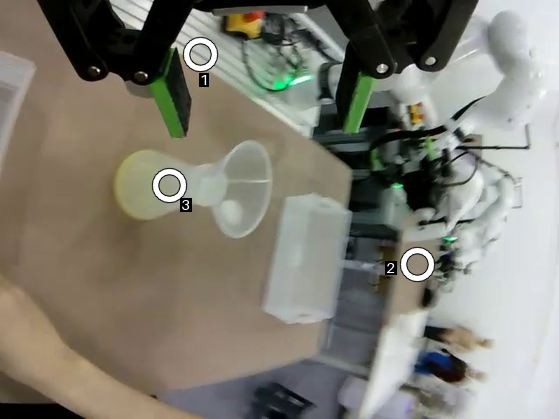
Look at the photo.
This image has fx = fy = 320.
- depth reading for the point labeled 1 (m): 0.685
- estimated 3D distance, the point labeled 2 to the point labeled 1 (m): 1.780
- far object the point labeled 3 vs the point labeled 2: point labeled 2
